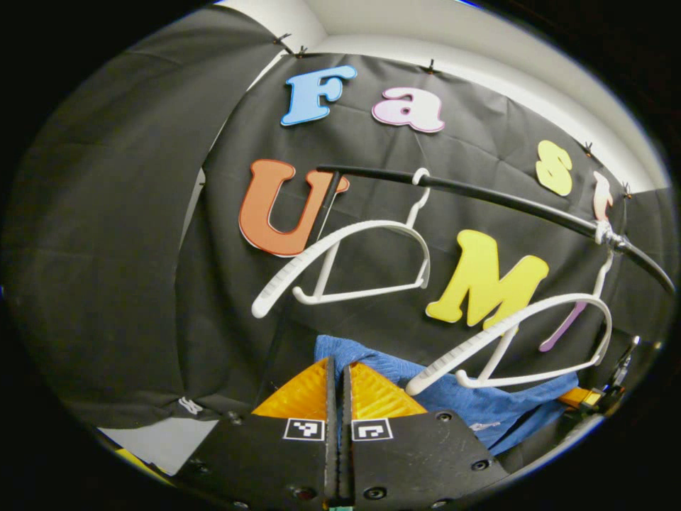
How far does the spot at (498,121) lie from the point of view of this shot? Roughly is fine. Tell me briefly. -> Its depth is about 46cm.
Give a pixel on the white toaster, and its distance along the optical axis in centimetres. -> I can't answer that: there isn't a white toaster in the photo.
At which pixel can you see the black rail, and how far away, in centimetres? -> (505,199), 17cm
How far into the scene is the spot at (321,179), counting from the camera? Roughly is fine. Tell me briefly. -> Maybe 57cm.
